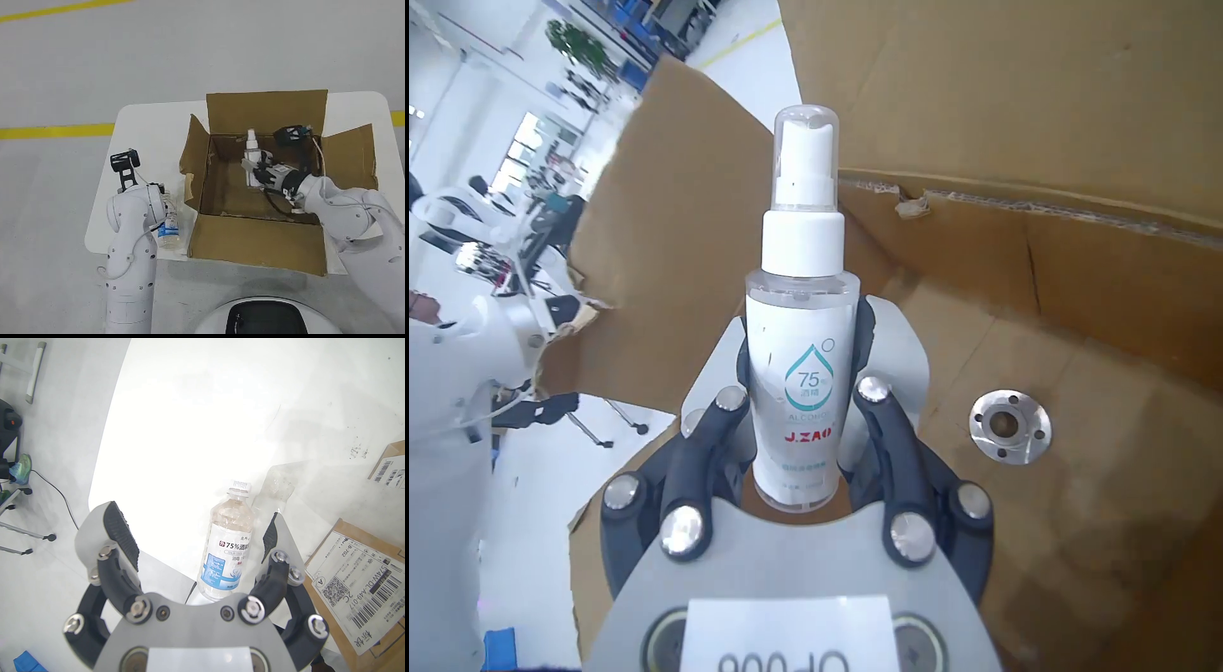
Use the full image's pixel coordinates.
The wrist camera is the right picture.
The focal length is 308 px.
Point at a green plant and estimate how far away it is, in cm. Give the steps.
Location: (578, 48)
Edge pixels: (547, 23), (617, 76)
Span in pixels = sqrt((617 - 547)**2 + (76 - 23)**2) = 88 px
Physical span ~ 107.3 cm
Distance from the camera = focal length * physical span / span in pixels = 308 * 107.3 / 88 = 375.6 cm
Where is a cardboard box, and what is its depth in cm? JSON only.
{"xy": [1046, 268], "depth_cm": 16.4}
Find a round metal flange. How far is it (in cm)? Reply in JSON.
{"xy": [1011, 426], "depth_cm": 22.8}
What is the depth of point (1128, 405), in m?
0.188
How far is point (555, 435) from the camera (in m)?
2.807
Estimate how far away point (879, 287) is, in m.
0.333
